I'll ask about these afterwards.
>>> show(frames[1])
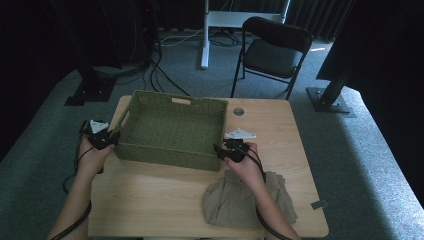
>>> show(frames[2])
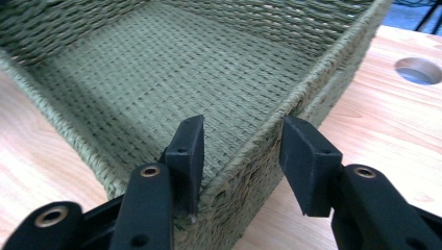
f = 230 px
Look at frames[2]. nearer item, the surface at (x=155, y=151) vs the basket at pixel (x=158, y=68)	The surface at (x=155, y=151).
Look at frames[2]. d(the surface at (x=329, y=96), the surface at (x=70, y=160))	0.263 meters.
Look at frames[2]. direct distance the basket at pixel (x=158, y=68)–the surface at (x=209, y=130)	0.130 meters.
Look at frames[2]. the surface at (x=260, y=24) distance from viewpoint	0.322 meters.
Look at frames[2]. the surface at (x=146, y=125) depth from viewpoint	0.251 meters.
